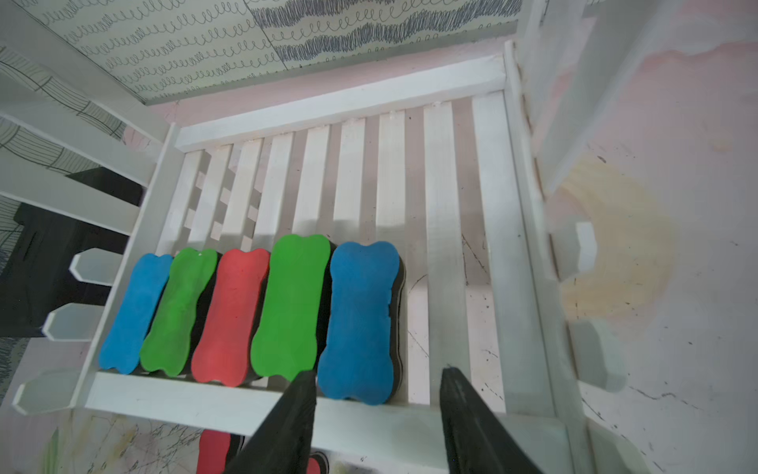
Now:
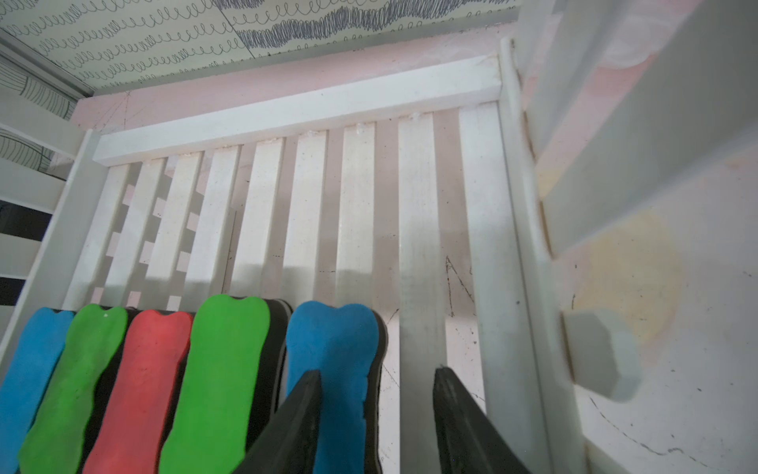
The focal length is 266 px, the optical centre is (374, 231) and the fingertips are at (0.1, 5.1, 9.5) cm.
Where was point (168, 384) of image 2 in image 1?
[254, 297]
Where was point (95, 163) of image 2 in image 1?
[176, 149]
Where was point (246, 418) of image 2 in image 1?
[316, 314]
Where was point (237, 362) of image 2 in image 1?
[307, 279]
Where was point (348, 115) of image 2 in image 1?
[384, 104]
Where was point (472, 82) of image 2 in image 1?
[482, 76]
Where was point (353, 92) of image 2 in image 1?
[389, 86]
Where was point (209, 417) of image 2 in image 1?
[288, 317]
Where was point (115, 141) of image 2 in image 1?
[193, 131]
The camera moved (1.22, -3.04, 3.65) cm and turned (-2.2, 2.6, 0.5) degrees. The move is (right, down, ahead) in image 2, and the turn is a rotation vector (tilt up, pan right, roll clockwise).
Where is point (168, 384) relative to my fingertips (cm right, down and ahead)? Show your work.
In image 1: (254, 297)
Lens distortion: small
Without the rotation = (254, 297) rotated by (2.2, -2.6, -0.5) degrees = (241, 289)
Disparity in y = 289 - 384 = -95 px
Pixels from centre = 289 - 231 = 58 px
Depth = (focal length × move down - pixels from centre × move ahead) / disparity = (266 × (-3.04) - 58 × 3.65) / (-95) = (-808.64 - 211.7) / (-95) = -1020.34 / (-95) = 10.7 cm
Right of the camera ≈ -8.3 cm
Down from the camera ≈ 5.7 cm
Offset = (right, down, depth) - fingertips = (-8.3, 5.7, 10.7) - (0.1, 5.1, 9.5) = (-8.4, 0.6, 1.2) cm
Would the fingertips close on that exact spot? no
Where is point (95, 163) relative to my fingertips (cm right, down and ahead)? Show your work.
In image 1: (176, 149)
Lens distortion: small
Without the rotation = (176, 149) rotated by (2.2, -2.6, -0.5) degrees = (153, 136)
Disparity in x = 153 - 95 = 58 px
Pixels from centre = 153 - 374 = -221 px
Depth = (focal length × move right - pixels from centre × move ahead) / disparity = (266 × 1.22 - (-221) × 3.65) / 58 = (324.52 - (-806.65)) / 58 = 1131.17 / 58 = 19.5 cm
Right of the camera ≈ -20.6 cm
Down from the camera ≈ -4.7 cm
Offset = (right, down, depth) - fingertips = (-20.6, -4.7, 19.5) - (0.1, 5.1, 9.5) = (-20.7, -9.8, 10.0) cm
Would the fingertips close on that exact spot? no
